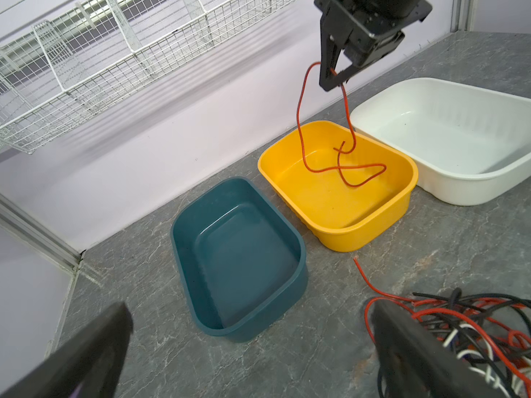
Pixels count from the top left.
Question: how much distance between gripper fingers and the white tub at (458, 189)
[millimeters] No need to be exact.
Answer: Looks like 336 mm.

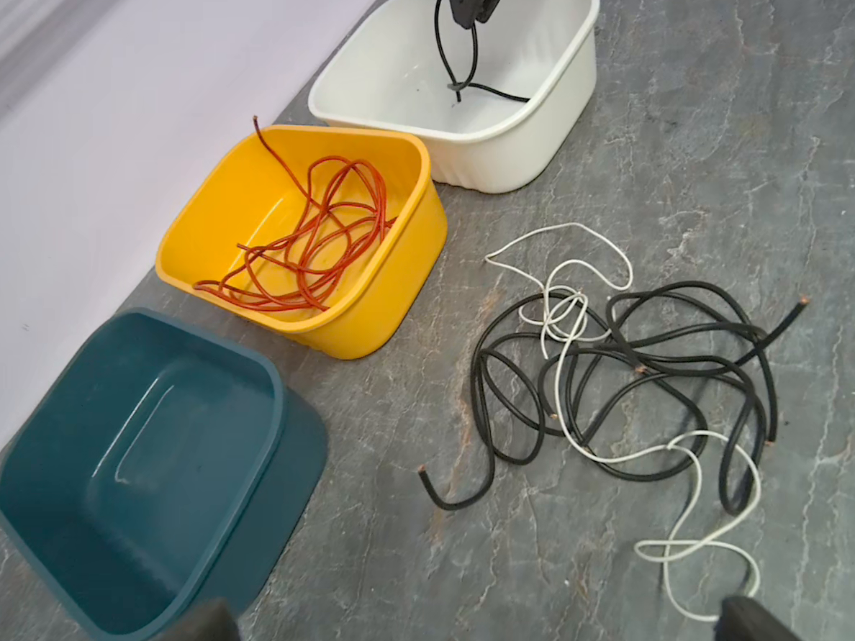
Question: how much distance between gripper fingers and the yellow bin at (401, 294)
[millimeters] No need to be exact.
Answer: Looks like 271 mm.

